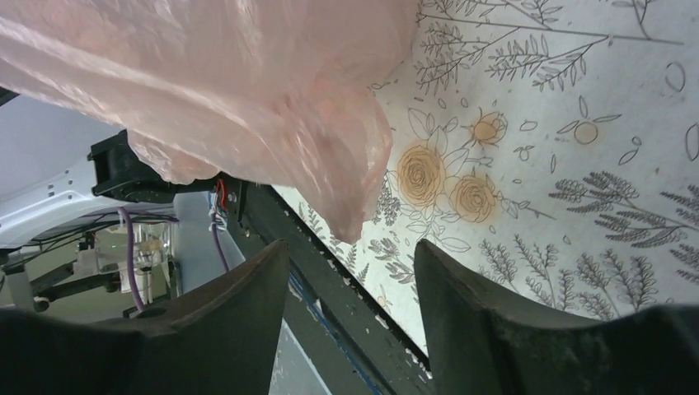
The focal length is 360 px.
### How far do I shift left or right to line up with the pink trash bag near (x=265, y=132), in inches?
left: 1.4

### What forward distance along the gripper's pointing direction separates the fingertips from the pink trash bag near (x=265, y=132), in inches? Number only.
1.4

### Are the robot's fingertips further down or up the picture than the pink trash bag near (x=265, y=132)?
down

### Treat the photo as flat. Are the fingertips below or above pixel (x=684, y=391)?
above

